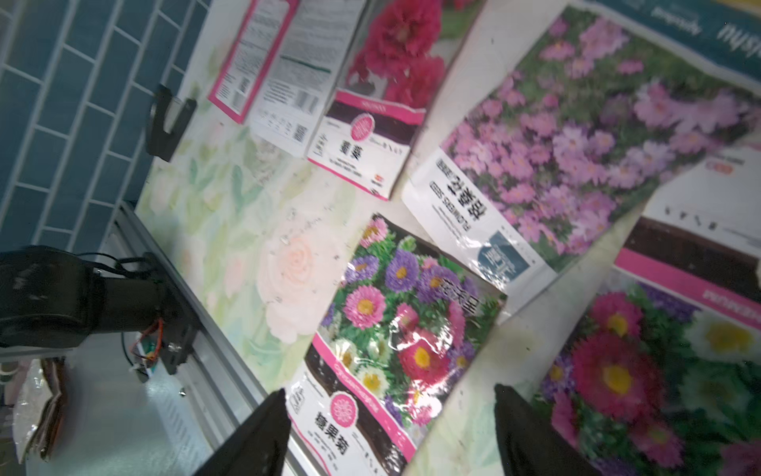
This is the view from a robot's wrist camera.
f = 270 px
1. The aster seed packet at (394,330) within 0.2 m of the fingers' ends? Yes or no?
yes
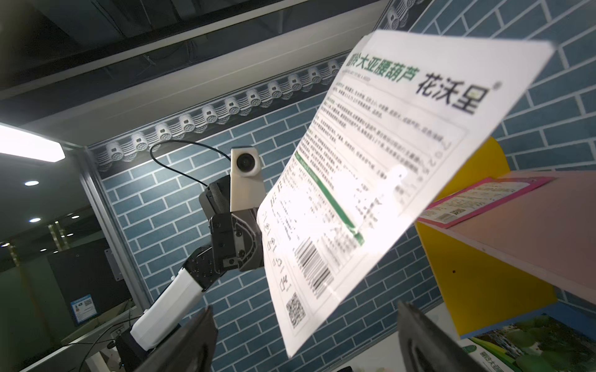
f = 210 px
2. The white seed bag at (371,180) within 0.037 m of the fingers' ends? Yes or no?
no
